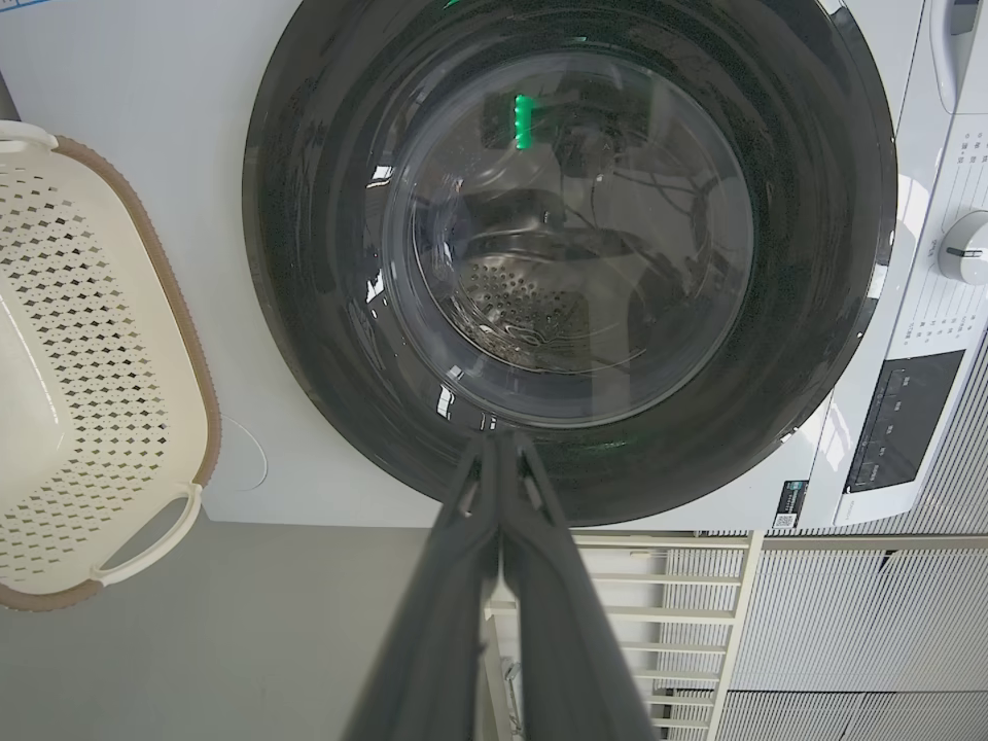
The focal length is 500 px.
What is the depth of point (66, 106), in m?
0.361
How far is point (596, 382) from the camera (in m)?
0.428
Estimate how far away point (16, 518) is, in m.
0.363
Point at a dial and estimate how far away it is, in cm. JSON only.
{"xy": [979, 245], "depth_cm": 32.6}
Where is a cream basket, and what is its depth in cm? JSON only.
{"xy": [36, 404], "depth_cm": 40.4}
